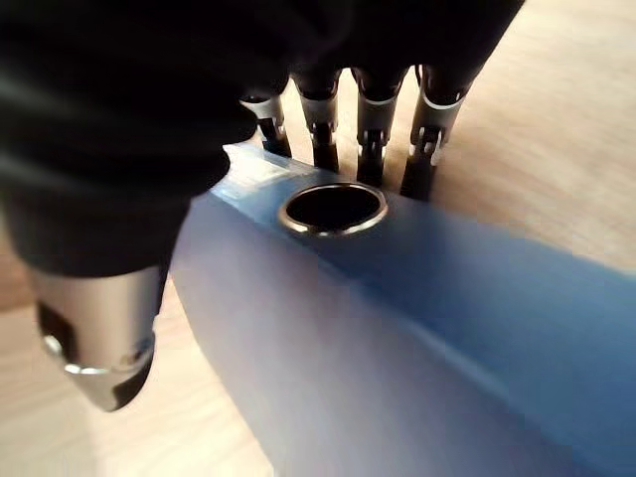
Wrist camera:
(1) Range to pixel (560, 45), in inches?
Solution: The camera is 5.3 in from pixel (560, 45).
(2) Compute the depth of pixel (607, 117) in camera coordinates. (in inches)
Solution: Around 4.9 in.
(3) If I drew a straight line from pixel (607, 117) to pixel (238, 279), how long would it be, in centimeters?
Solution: Just about 16.4 cm.
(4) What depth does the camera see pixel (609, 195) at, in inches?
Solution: Close to 4.8 in.
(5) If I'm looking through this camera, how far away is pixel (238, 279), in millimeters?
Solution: Somewhere near 134 mm.
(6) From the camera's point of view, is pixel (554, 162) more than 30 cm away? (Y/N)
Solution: N
